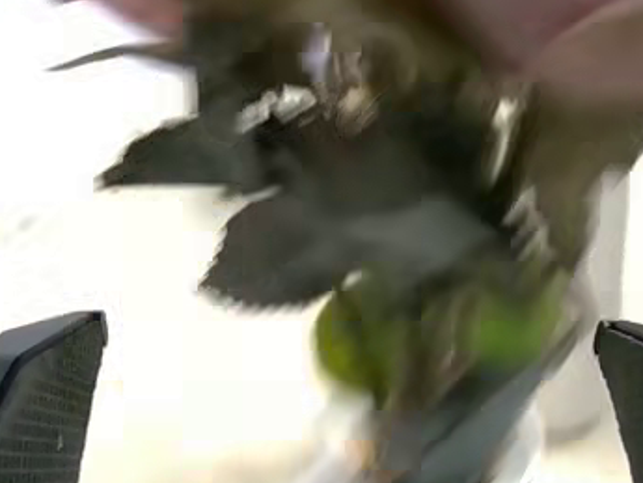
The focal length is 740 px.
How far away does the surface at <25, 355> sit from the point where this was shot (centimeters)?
Approx. 7.6 cm.

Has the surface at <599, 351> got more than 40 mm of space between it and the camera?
Yep.

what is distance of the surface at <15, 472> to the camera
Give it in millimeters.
Approx. 69 mm.

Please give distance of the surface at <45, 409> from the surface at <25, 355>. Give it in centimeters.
Approx. 0.7 cm.

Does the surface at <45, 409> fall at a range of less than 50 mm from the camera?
Nope.

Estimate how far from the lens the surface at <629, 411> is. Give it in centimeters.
Approx. 9.6 cm.

